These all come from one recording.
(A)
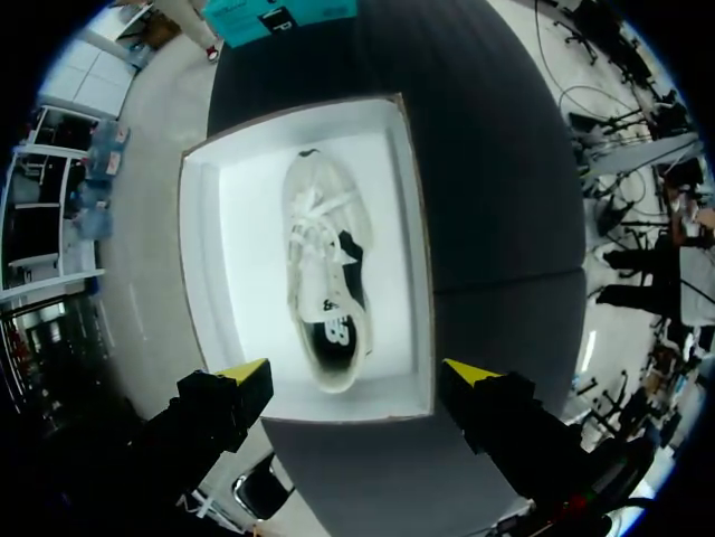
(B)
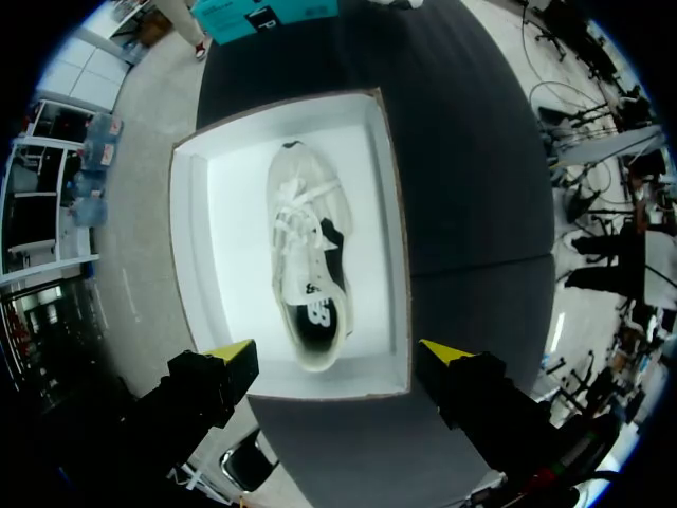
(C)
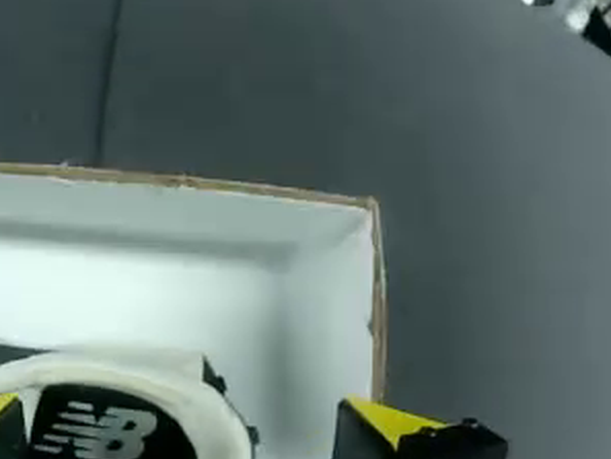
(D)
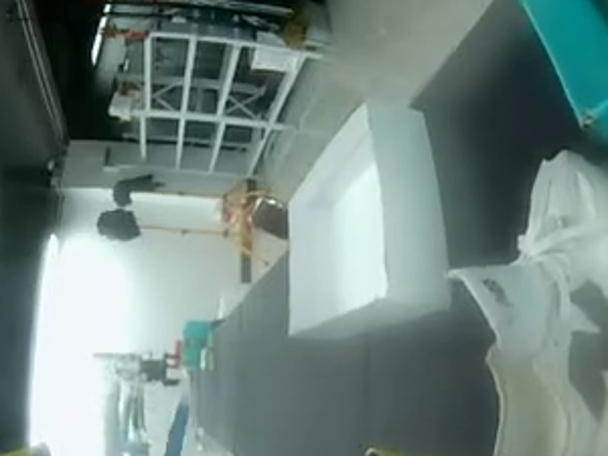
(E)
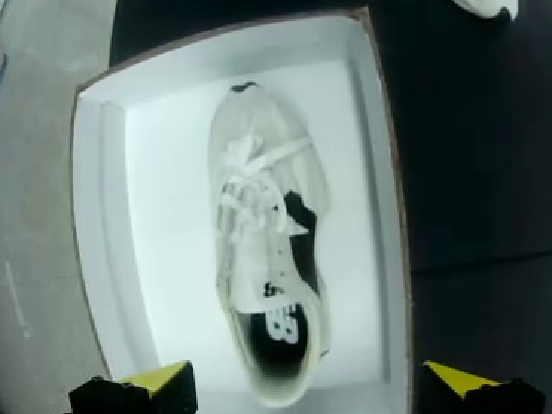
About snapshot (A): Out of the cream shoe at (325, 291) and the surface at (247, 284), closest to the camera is the cream shoe at (325, 291).
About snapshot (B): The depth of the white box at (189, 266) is 271 millimeters.
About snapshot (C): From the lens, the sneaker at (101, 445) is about 175 millimeters away.
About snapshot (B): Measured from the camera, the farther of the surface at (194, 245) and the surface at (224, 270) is the surface at (224, 270).
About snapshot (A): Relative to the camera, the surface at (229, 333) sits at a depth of 323 millimeters.
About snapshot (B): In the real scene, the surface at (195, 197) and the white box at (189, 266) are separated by 110 millimeters, point to point.
